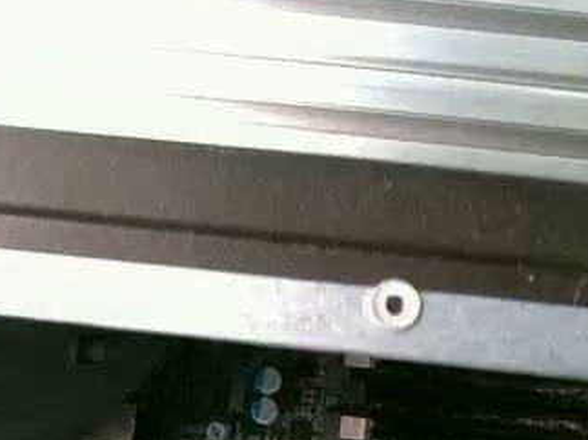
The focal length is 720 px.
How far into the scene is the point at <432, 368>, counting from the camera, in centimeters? approximately 21.0cm
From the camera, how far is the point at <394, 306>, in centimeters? approximately 6.9cm
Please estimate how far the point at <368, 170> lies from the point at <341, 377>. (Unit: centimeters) approximately 15.3cm
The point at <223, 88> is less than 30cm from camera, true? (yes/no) yes
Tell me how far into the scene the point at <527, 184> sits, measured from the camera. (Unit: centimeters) approximately 6.7cm
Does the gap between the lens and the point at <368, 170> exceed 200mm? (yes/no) no
